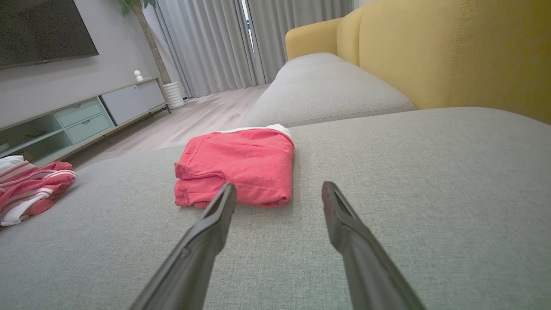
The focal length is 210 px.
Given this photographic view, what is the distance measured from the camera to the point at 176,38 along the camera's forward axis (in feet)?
11.067

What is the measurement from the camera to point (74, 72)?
81.03 inches

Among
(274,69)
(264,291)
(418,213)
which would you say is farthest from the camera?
(274,69)

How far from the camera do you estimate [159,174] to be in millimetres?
375

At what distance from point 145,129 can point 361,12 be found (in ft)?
7.807

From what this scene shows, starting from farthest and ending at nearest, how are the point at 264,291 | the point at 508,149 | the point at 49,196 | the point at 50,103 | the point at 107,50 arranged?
the point at 107,50 → the point at 50,103 → the point at 49,196 → the point at 508,149 → the point at 264,291

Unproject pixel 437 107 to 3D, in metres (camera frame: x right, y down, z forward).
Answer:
(0.430, -0.172, 0.551)

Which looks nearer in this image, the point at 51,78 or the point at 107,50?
the point at 51,78

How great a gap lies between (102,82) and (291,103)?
2.720m

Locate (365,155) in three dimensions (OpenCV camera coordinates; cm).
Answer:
(12.4, -2.3, 29.4)

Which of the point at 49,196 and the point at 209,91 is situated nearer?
the point at 49,196

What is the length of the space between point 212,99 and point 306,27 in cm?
168.3

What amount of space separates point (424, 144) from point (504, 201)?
0.122 meters

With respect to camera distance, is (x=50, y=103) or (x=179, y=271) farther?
(x=50, y=103)

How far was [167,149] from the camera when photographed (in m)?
0.510

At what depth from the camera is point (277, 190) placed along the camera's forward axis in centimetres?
22.3

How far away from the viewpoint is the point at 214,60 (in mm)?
3477

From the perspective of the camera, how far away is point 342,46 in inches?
76.18

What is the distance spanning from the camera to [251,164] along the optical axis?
25.1 centimetres

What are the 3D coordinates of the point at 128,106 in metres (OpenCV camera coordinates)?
(-1.592, -0.713, 2.266)

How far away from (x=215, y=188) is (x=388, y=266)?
21.0 cm

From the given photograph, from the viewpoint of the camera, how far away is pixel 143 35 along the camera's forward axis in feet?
9.737

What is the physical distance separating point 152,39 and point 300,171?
3561mm
